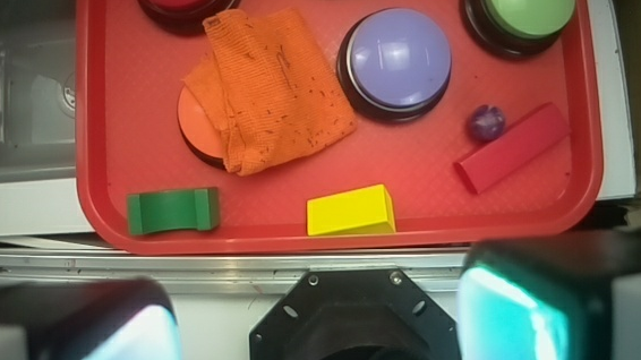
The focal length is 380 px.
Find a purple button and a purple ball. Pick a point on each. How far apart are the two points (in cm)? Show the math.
Purple button: pixel (399, 59), depth: about 25.5 cm
Purple ball: pixel (486, 123), depth: about 26.7 cm
Offset across the image: about 7.8 cm
Depth offset = 26.7 - 25.5 = 1.2 cm
Straight-line distance = sqrt(offset across the image^2 + depth offset^2) = sqrt(7.8^2 + 1.2^2) = 7.9 cm
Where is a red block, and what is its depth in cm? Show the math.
Pixel: (511, 148)
Edges: (463, 181), (562, 115)
Apparent span = sqrt((562 - 463)^2 + (181 - 115)^2) = 119 px
True span: about 9.3 cm
Depth = focal length * true span / apparent span = 380 * 9.3 / 119 = 29.7 cm
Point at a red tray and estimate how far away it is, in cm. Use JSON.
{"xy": [102, 117], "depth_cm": 29.3}
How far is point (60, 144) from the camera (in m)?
0.300
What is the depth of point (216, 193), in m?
0.286
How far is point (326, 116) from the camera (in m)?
0.278
